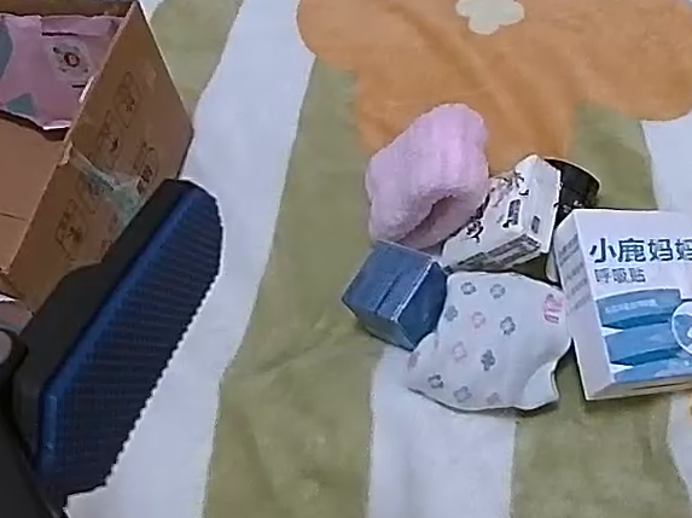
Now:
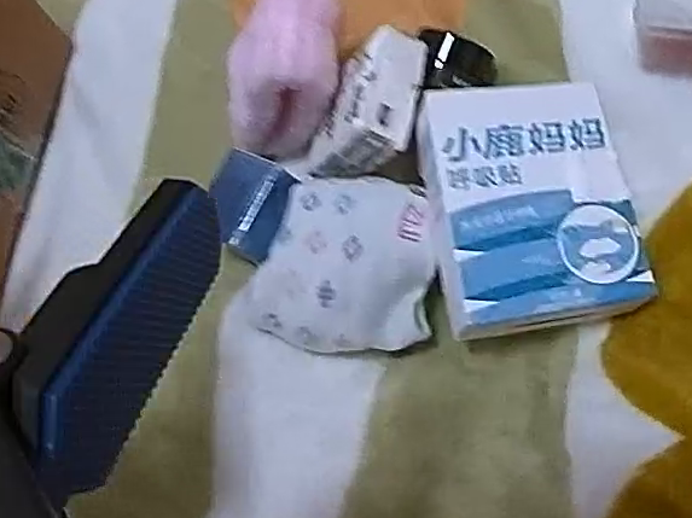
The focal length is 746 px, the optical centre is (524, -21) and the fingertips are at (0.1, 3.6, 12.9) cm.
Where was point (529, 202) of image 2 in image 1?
[652, 296]
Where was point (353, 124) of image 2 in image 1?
[510, 230]
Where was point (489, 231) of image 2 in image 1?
[625, 315]
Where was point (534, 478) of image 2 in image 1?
[659, 499]
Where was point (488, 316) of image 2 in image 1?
[625, 377]
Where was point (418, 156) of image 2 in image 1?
[553, 258]
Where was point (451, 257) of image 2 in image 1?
[596, 333]
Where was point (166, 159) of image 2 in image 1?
[294, 244]
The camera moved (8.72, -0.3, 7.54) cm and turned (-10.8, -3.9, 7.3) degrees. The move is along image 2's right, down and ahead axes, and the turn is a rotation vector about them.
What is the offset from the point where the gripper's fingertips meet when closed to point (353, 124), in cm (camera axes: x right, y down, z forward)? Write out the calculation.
Same point in image 1: (510, 230)
Lens distortion: small
Corrected for the turn = (510, 230) rotated by (10.8, 3.9, -7.3) degrees = (582, 78)
Disparity in x = 582 − 353 = 229 px
Pixels from centre = 582 − 524 = 58 px
Depth = (focal length × move right − pixels from centre × move ahead) ÷ disparity = (746 × 8.72 − 58 × 7.54) ÷ 229 = (6505.12 − 437.32) ÷ 229 = 6067.8 ÷ 229 = 26.5 cm
Right of the camera ≈ -6.3 cm
Down from the camera ≈ 5.3 cm
From the fingertips = (right, down, depth) − fingertips = (-6.3, 5.3, 26.5) − (0.1, 3.6, 12.9) = (-6.4, 1.7, 13.6) cm
Would closing now pinch that exact spot? no
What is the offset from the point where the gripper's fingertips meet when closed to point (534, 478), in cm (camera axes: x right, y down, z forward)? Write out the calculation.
Same point in image 1: (659, 499)
Lens distortion: too large to triangulate
Depth ≈ 18.1 cm
Right of the camera ≈ 0.3 cm
Down from the camera ≈ 14.5 cm
From the fingertips = (right, down, depth) − fingertips = (0.3, 14.5, 18.1) − (0.1, 3.6, 12.9) = (0.2, 10.9, 5.2) cm
Would closing now pinch that exact spot? no
